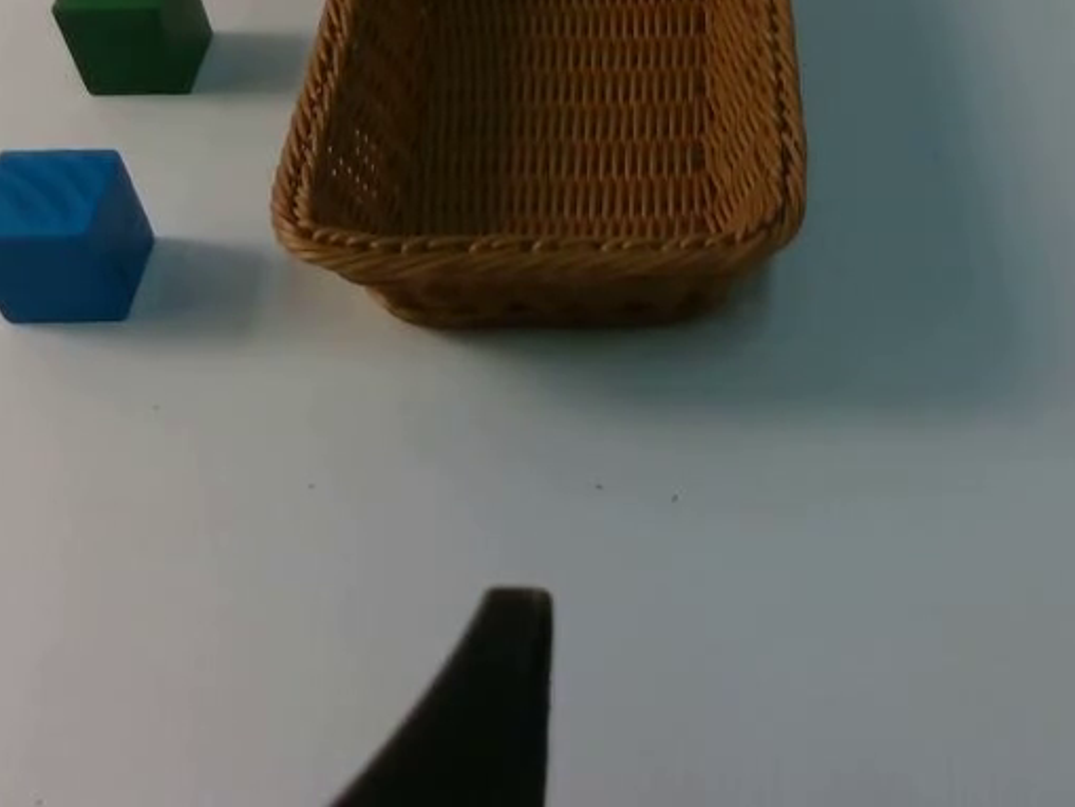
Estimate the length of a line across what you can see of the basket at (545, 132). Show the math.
Real span: about 19.7 cm
Opposite edges: (309, 73), (795, 73)
Apparent span = 795 - 309 = 486 px
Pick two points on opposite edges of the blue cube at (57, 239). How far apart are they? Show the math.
Real span: about 6.9 cm
Opposite edges: (57, 151), (57, 322)
Apparent span = 322 - 151 = 171 px
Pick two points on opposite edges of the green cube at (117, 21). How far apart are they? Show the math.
Real span: about 7.1 cm
Opposite edges: (58, 21), (208, 21)
Apparent span = 208 - 58 = 150 px
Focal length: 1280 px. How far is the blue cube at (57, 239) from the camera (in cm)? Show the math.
Distance from the camera = focal length * real span / apparent span = 1280 * 6.9 / 171 = 51.6 cm
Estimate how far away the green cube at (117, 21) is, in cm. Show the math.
Distance from the camera = focal length * real span / apparent span = 1280 * 7.1 / 150 = 60.6 cm
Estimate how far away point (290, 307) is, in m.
0.533
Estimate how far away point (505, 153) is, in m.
0.582
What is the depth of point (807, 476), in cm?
46.8
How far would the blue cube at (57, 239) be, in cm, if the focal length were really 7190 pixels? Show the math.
Distance from the camera = focal length * real span / apparent span = 7190 * 6.9 / 171 = 290.1 cm
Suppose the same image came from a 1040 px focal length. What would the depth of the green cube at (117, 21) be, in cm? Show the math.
Distance from the camera = focal length * real span / apparent span = 1040 * 7.1 / 150 = 49.2 cm
